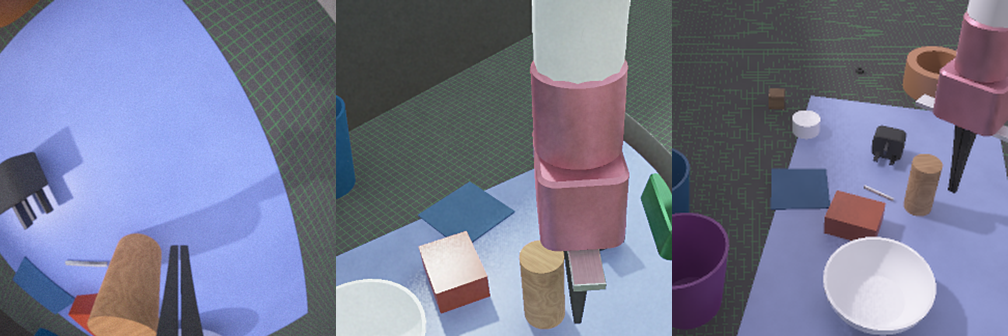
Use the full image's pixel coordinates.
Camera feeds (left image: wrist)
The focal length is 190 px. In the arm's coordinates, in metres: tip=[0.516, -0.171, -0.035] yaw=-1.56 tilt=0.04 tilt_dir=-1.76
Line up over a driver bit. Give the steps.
Driver bit: at (87, 263)
Going straight down, the gripper lands at: (177, 225)
Gap right in the image ≈ -0.075 m
Gap up in the image ≈ -0.037 m
Image right, in the arm's axes = (cos(yaw), sin(yaw)) = (cos(-1.56), sin(-1.56)) = (0.011, -1.000)
Image up, in the arm's axes = (-sin(yaw), cos(yaw)) = (1.000, 0.011)
Move = gap right · image right + gap up · image up = -0.075 · (0.011, -1.000) + (-0.037) · (1.000, 0.011) = (-0.038, 0.075) m
Goal = tip + move = (0.516, -0.171) + (-0.038, 0.075) = (0.478, -0.096) m
Length of the move = √((-0.038)² + 0.075²) = 0.084 m
Lined up before the move (within 0.02 m)? 0.084 ≥ 0.02, so no
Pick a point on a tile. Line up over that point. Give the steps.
Tile: at (41, 287)
Going straight down, the gripper lands at: (177, 225)
Gap right in the image ≈ -0.154 m
Gap up in the image ≈ -0.090 m
Image right, in the arm's axes = (cos(yaw), sin(yaw)) = (cos(-1.56), sin(-1.56)) = (0.011, -1.000)
Image up, in the arm's axes = (-sin(yaw), cos(yaw)) = (1.000, 0.011)
Move = gap right · image right + gap up · image up = -0.154 · (0.011, -1.000) + (-0.090) · (1.000, 0.011) = (-0.092, 0.153) m
Goal = tip + move = (0.516, -0.171) + (-0.092, 0.153) = (0.424, -0.018) m
Length of the move = √((-0.092)² + 0.153²) = 0.179 m
Lined up before the move (within 0.02 m)? 0.179 ≥ 0.02, so no
